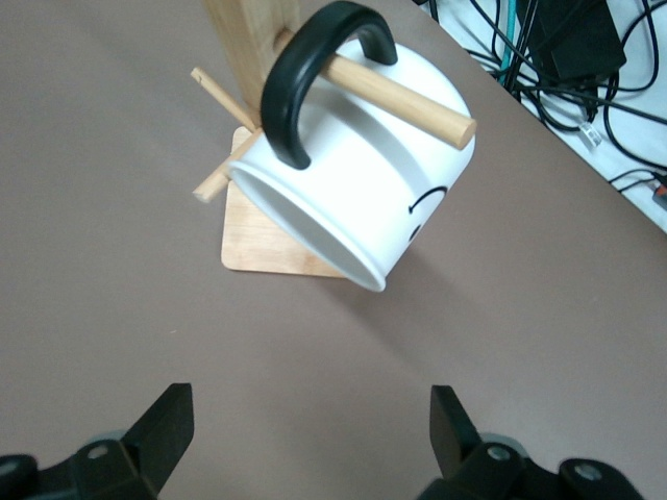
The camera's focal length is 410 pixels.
Depth reading at the cup at (360, 182)? 16.1cm, roughly.
Estimate the camera's range to the spot at (573, 115). About 47.5cm from the camera.
the camera and the spot at (181, 299) less than 60cm apart? yes
